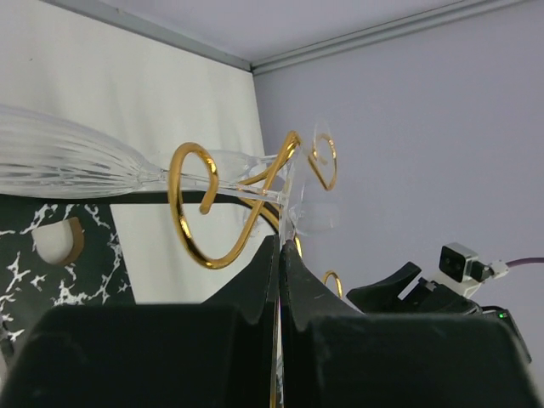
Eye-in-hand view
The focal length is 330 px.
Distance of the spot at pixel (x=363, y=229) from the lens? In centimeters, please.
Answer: 85.0 centimeters
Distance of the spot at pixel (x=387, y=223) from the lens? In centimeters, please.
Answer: 82.2 centimeters
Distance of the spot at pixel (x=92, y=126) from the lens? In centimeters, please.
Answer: 40.8 centimeters
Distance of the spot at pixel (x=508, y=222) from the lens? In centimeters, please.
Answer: 71.1 centimeters
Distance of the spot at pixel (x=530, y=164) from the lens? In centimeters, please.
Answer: 67.8 centimeters
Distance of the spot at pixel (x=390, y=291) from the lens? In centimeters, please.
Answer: 45.2 centimeters
